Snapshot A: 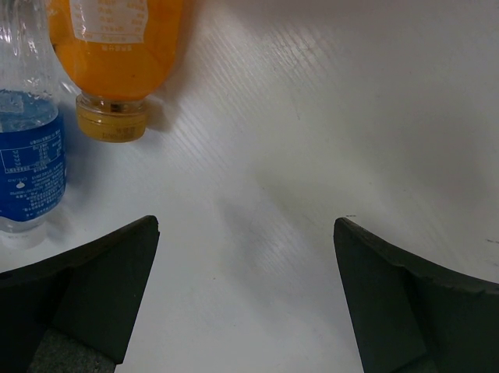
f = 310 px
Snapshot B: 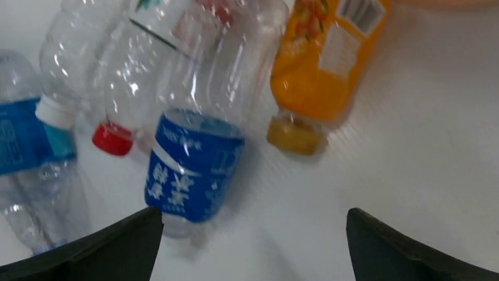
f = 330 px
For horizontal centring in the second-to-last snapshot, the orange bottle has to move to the right.
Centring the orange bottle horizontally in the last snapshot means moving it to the left.
